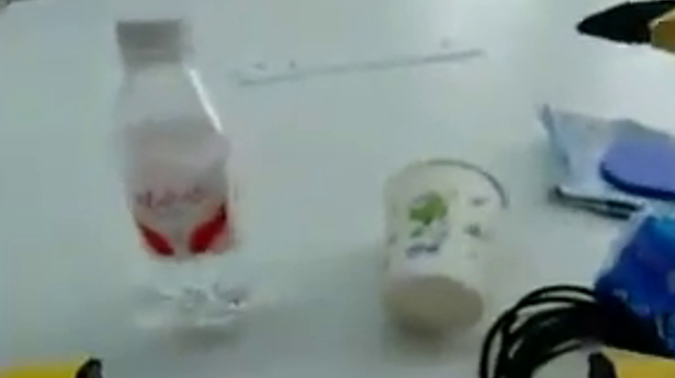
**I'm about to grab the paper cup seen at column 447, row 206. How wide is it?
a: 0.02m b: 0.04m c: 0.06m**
c

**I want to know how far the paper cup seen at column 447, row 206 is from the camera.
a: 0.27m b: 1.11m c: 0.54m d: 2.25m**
a

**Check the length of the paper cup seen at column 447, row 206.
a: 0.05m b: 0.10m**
b

